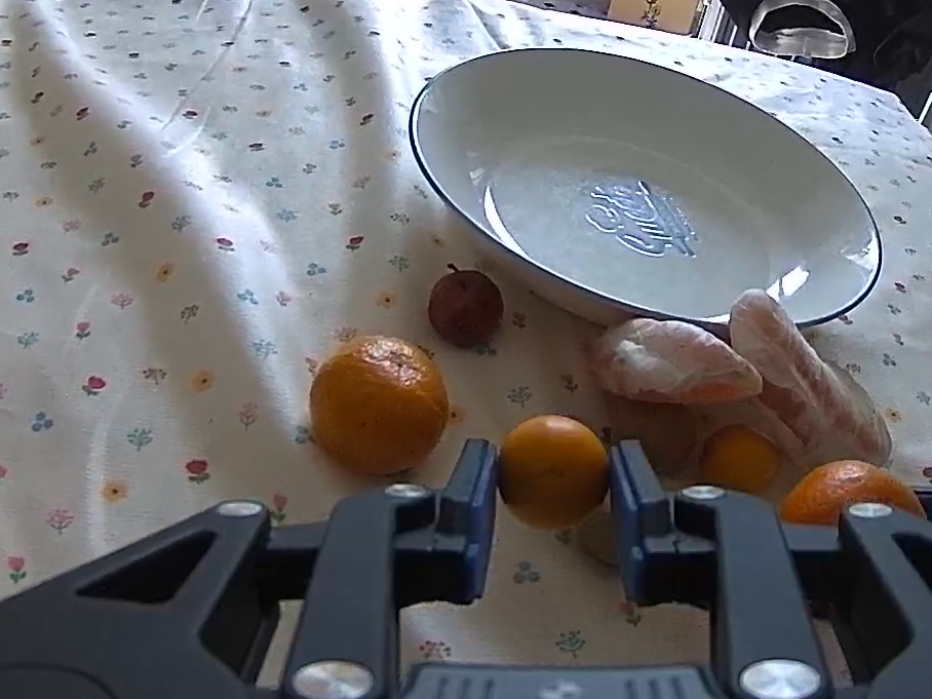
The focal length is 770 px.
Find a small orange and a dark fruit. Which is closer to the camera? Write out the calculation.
Small orange: at (380, 410), depth ~ 19.8 cm
Dark fruit: at (465, 303), depth ~ 25.5 cm
Compare the depths: 19.8 < 25.5
Closer: small orange
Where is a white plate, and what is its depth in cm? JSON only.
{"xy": [630, 188], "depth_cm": 36.0}
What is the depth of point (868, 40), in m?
1.16
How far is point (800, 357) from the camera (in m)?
0.23
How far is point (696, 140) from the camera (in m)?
0.39
